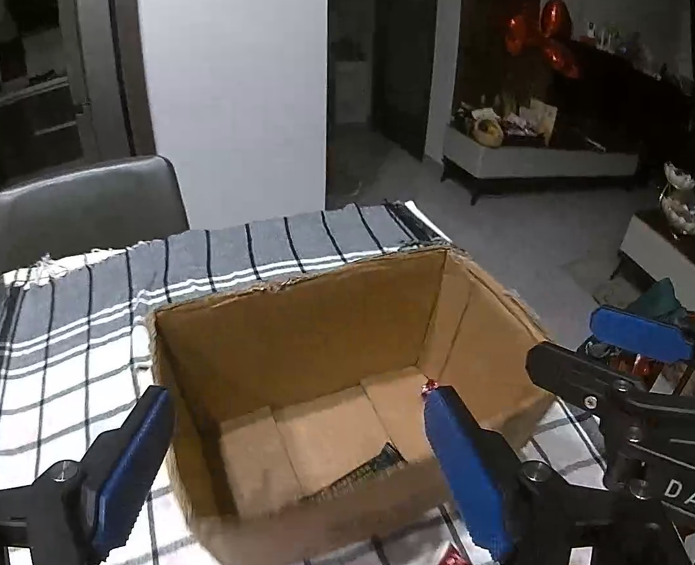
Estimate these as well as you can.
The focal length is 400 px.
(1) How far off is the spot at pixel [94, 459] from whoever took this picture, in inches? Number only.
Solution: 2.9
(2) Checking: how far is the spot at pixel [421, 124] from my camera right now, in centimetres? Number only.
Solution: 273.2
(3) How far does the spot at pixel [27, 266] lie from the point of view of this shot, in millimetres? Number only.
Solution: 514
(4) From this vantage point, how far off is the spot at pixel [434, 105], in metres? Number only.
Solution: 2.499
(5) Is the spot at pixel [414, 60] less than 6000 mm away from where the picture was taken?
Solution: Yes.
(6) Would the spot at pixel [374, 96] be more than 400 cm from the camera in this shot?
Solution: No.
